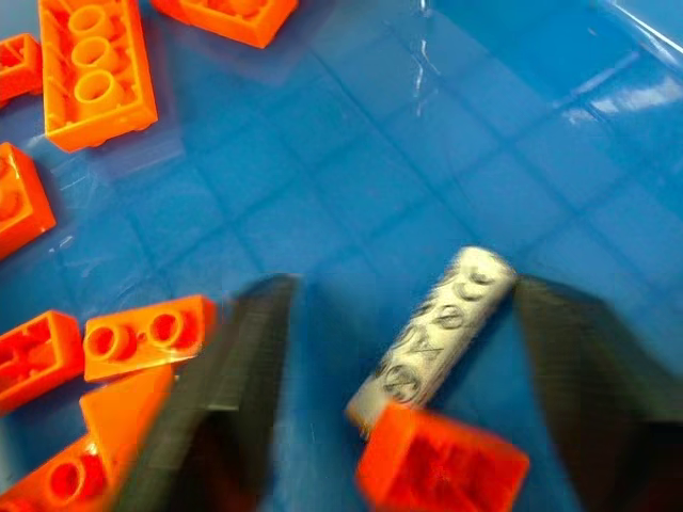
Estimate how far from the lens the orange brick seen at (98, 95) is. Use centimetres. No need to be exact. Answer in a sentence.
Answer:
The camera is separated from the orange brick seen at (98, 95) by 14 cm.
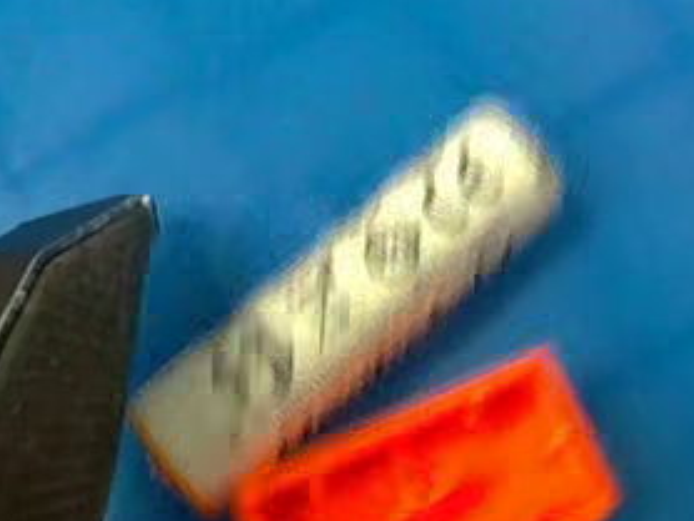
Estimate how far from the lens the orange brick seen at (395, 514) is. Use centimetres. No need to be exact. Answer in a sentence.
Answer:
The camera is separated from the orange brick seen at (395, 514) by 10 cm.
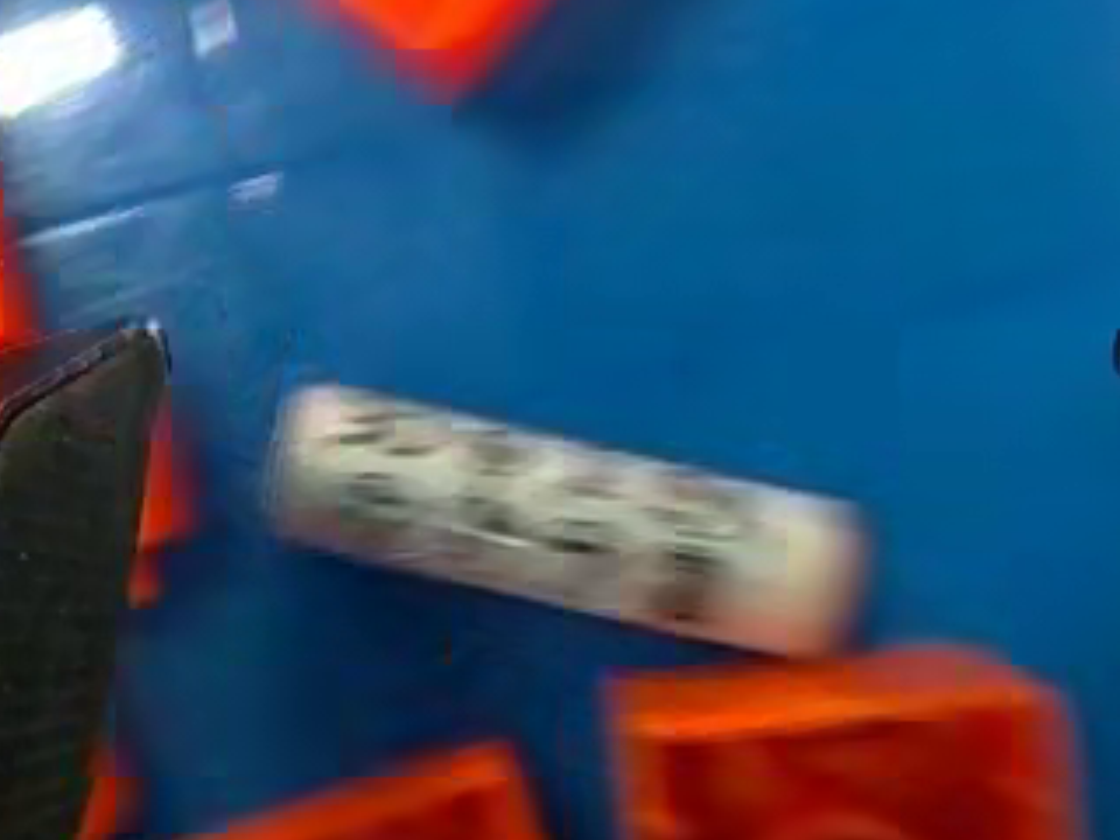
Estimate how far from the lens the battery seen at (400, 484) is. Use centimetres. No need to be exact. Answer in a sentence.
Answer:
The camera is separated from the battery seen at (400, 484) by 11 cm.
